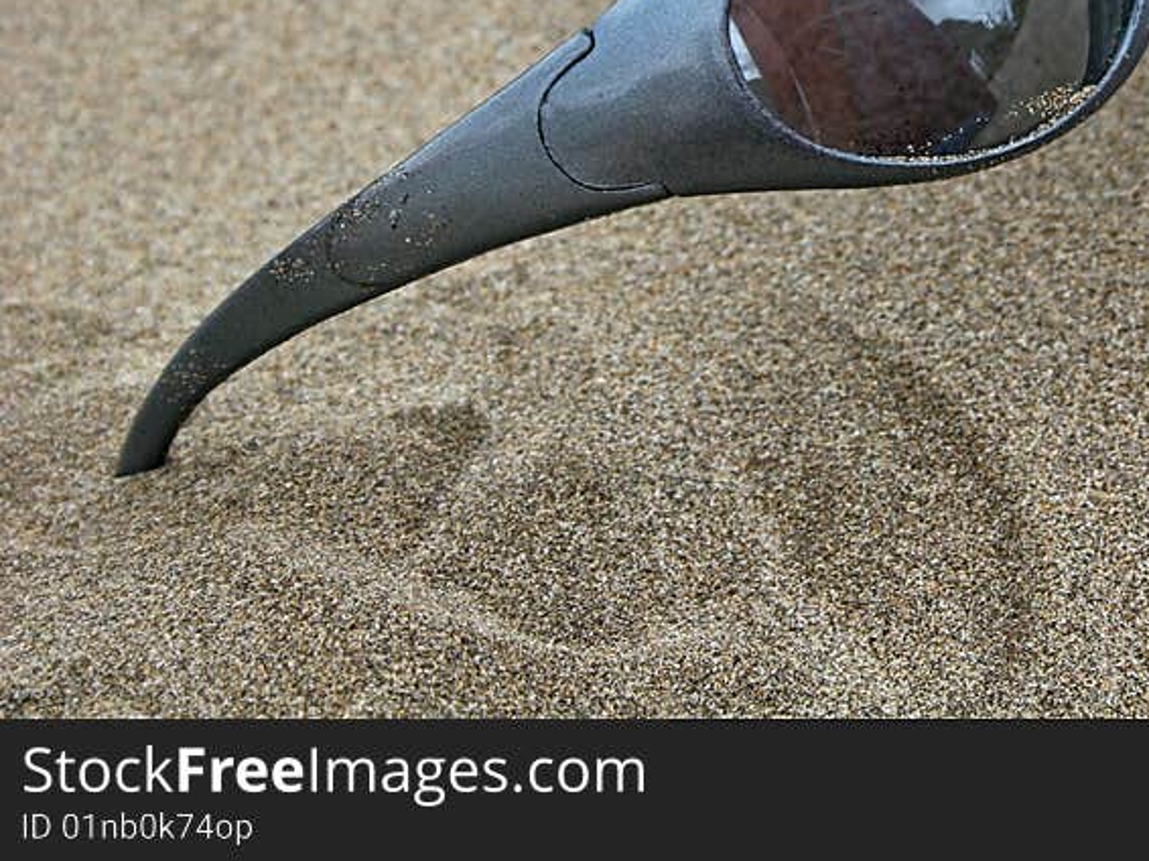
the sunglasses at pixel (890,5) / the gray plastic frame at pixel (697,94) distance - 3 centimetres.
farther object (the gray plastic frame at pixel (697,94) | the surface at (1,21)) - The surface at (1,21).
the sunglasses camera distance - 34 centimetres.
